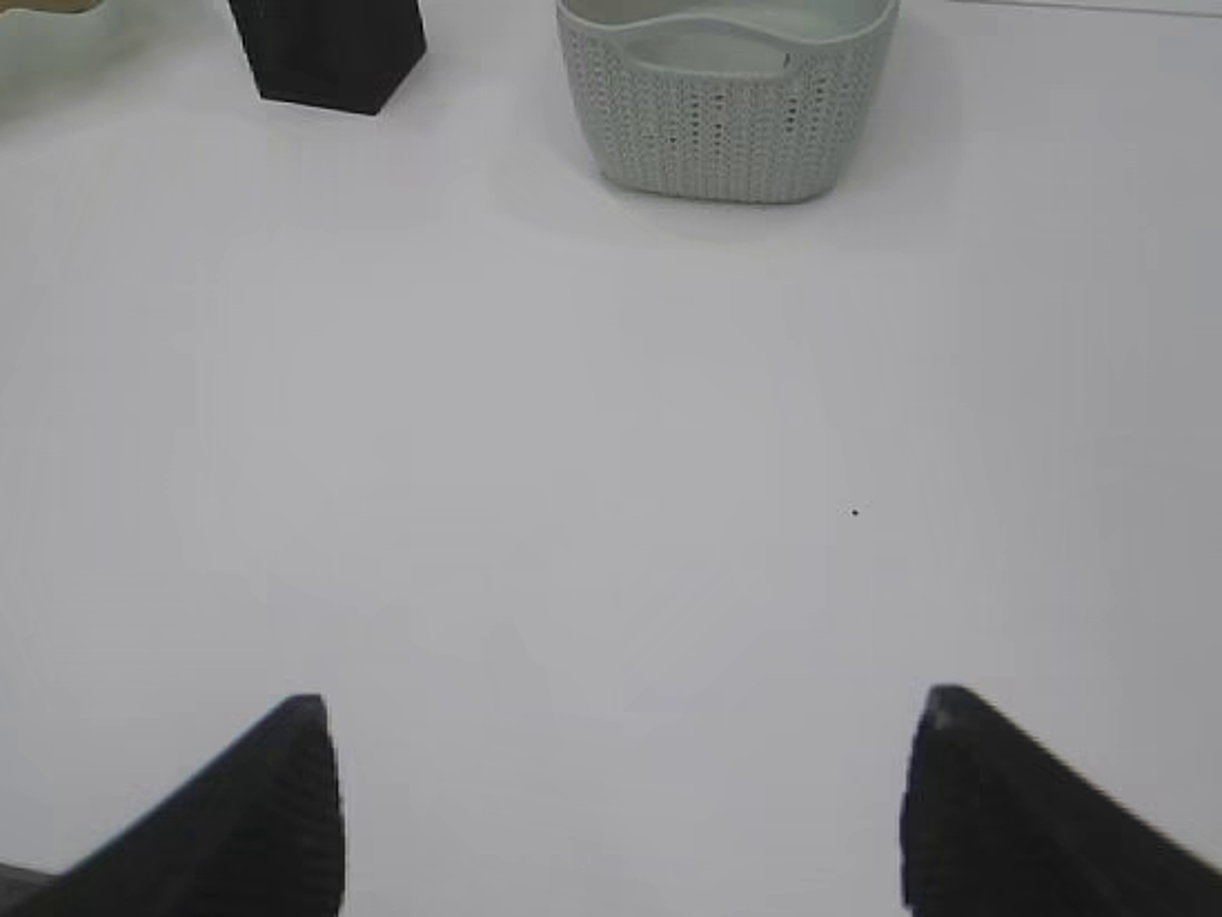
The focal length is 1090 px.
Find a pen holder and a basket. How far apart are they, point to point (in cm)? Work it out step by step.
Pen holder: at (328, 43), depth ≈ 56.5 cm
Basket: at (726, 90), depth ≈ 46.8 cm
Gap across the image ≈ 20.5 cm
Depth gap = 56.5 − 46.8 = 9.7 cm
Total distance = √(gap across the image² + depth gap²) = √(20.5² + 9.7²) = 22.7 cm
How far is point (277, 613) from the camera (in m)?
0.387
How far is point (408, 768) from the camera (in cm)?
34.7
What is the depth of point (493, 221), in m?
0.522
